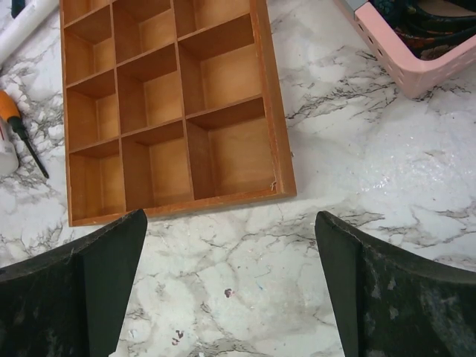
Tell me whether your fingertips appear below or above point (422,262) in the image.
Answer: above
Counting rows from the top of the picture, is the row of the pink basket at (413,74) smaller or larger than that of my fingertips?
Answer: smaller
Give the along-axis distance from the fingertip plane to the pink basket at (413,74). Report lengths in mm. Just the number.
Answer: 90
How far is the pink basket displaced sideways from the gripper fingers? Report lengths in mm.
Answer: 118 right
